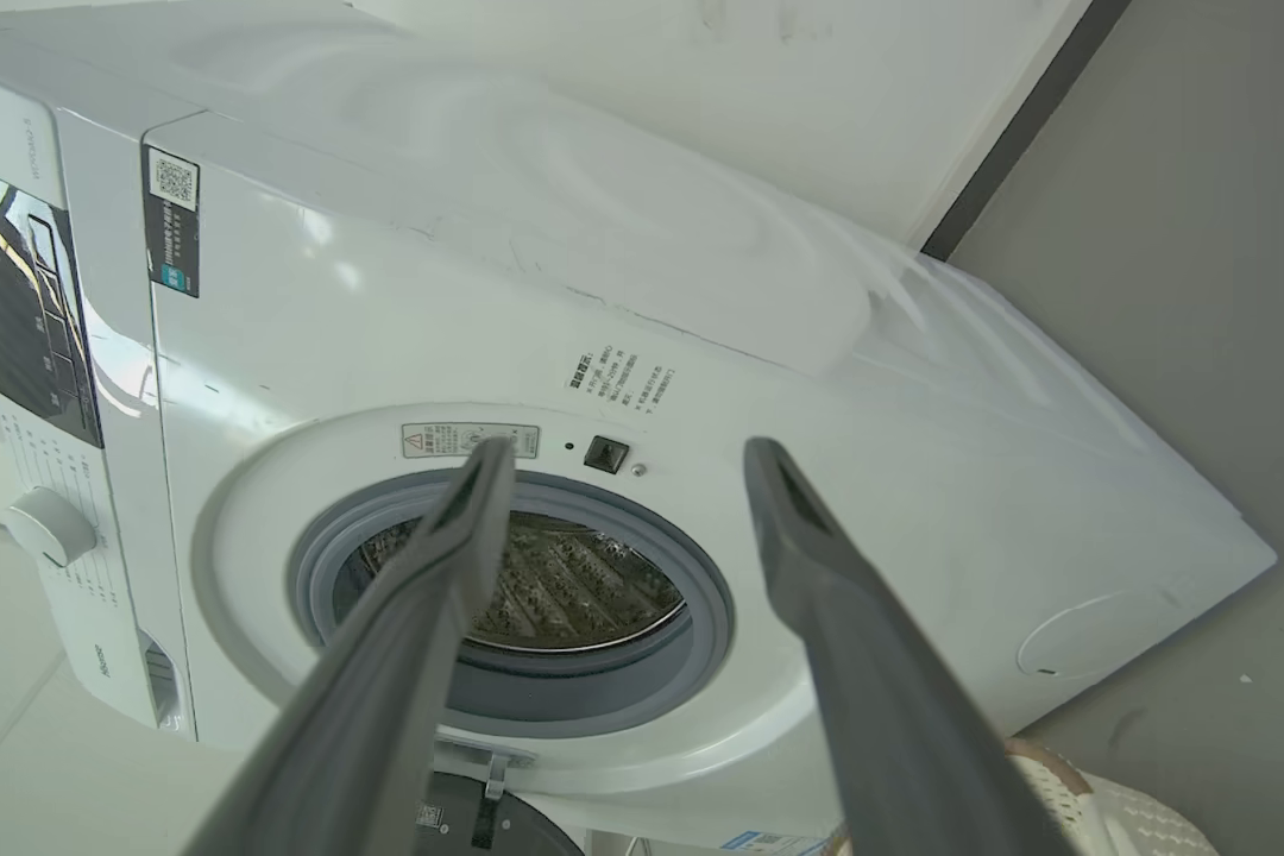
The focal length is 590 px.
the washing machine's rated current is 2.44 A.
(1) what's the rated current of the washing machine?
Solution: 2.44 A
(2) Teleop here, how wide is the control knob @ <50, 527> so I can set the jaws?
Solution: 0.055 m.
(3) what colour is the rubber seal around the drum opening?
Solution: grey
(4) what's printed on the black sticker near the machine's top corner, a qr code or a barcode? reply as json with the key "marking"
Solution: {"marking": "qr code"}
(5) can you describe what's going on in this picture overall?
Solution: a front-loading washing machine is seen at a tilted angle with its round door hanging open, so you can see into the metal drum. two gripper fingers reach in from the bottom of the view towards it. there's a wall behind the machine, and part of a woven basket sits on the floor in the bottom right corner.
